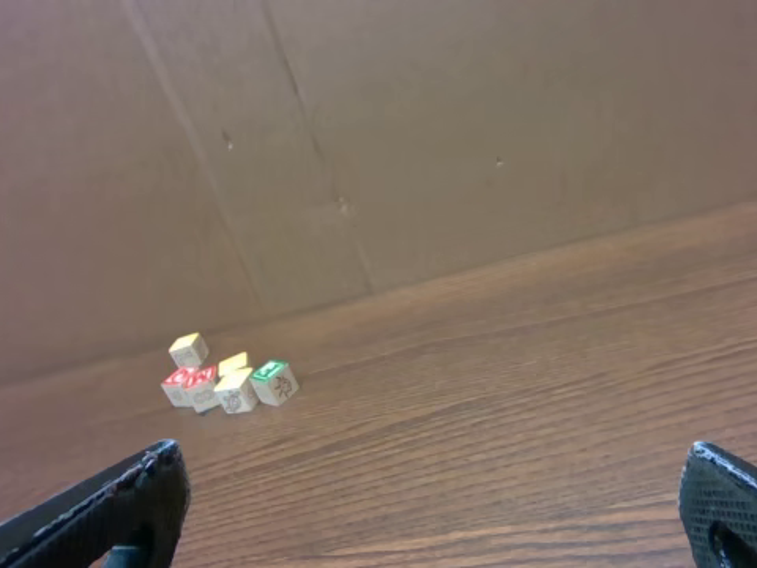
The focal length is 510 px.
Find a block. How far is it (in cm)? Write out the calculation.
Position in the image: (275, 385)
Edges: (265, 365), (283, 402)
Size in pixels = sqrt((283 - 265)^2 + (402 - 365)^2) = 41 px
True size ≈ 3.9 cm
Distance from the camera = focal length * true size / size in pixels = 510 * 3.9 / 41 = 48.5 cm
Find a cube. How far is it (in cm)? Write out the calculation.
Position in the image: (199, 385)
Edges: (199, 371), (203, 410)
Size in pixels = sqrt((203 - 199)^2 + (410 - 371)^2) = 39 px
True size ≈ 3.9 cm
Distance from the camera = focal length * true size / size in pixels = 510 * 3.9 / 39 = 51.0 cm
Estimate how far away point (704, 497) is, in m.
0.087
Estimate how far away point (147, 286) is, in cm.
68.4
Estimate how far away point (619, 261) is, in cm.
55.0
